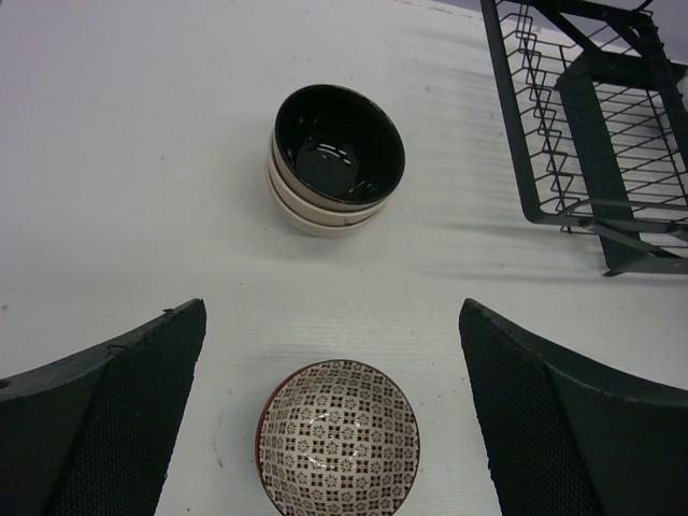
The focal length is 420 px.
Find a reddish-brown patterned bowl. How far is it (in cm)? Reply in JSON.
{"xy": [338, 440], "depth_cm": 34.0}
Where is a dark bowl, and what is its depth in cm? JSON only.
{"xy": [338, 156], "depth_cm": 38.6}
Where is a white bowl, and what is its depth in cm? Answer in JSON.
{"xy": [328, 231], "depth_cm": 37.1}
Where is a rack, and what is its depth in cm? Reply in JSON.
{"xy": [596, 120], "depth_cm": 51.0}
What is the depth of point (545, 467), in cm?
8.5
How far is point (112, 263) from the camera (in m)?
0.36
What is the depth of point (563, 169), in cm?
54.4
